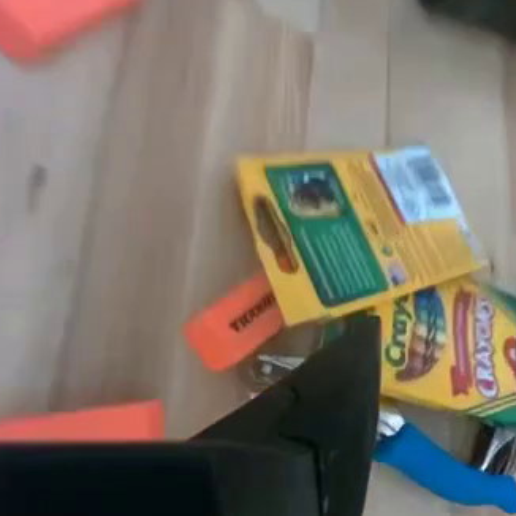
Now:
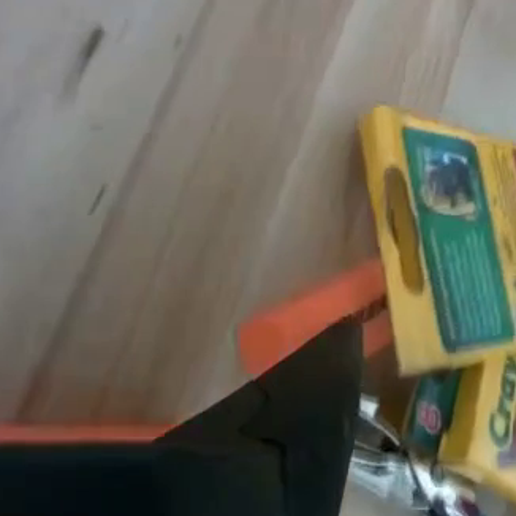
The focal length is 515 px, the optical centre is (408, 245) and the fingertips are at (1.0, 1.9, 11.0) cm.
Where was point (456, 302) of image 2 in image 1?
[330, 272]
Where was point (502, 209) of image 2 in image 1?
[363, 201]
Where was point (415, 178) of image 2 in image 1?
[281, 198]
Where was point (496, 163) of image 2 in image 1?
[352, 170]
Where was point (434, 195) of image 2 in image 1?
[300, 206]
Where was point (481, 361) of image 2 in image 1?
[363, 309]
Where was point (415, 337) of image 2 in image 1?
[296, 302]
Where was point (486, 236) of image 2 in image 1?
[351, 223]
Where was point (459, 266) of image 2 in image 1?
[330, 249]
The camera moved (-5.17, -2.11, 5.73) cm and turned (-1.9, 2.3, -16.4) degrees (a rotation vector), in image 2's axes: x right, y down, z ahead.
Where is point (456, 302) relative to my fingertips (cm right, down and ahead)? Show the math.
In image 1: (330, 272)
Lens distortion: small
Without the rotation = (330, 272) rotated by (1.9, -2.3, 16.4) degrees = (307, 229)
Shift in x = 307 - 456 = -149 px
Pixels from centre = 307 - 408 = -101 px
Depth = (focal length * move right - pixels from centre * move ahead) / shift = (515 * (-5.17) - (-101) * 5.73) / (-149) = (-2662.55 - (-578.73)) / (-149) = -2083.82 / (-149) = 14.0 cm
Right of the camera = (x - centre x) * depth / focal length = (456 - 408) * 14.0 / 515 = 1.3 cm
Down from the camera = (y - centre y) * depth / focal length = (302 - 245) * 14.0 / 515 = 1.5 cm
Offset = (right, down, depth) - fingertips = (1.3, 1.5, 14.0) - (1.0, 1.9, 11.0) = (0.3, -0.4, 3.0) cm
Is that point where the fingertips would close? no
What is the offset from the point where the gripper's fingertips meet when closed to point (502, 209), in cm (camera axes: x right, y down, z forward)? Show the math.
In image 1: (363, 201)
Lens distortion: small
Without the rotation = (363, 201) rotated by (1.9, -2.3, 16.4) degrees = (359, 170)
Shift in x = 359 - 502 = -143 px
Pixels from centre = 359 - 408 = -49 px
Depth = (focal length * move right - pixels from centre * move ahead) / shift = (515 * (-5.17) - (-49) * 5.73) / (-143) = (-2662.55 - (-280.77)) / (-143) = -2381.78 / (-143) = 16.7 cm
Right of the camera = (x - centre x) * depth / focal length = (502 - 408) * 16.7 / 515 = 3.0 cm
Down from the camera = (y - centre y) * depth / focal length = (209 - 245) * 16.7 / 515 = -1.2 cm
Offset = (right, down, depth) - fingertips = (3.0, -1.2, 16.7) - (1.0, 1.9, 11.0) = (2.0, -3.1, 5.7) cm
Is that point where the fingertips would close? no
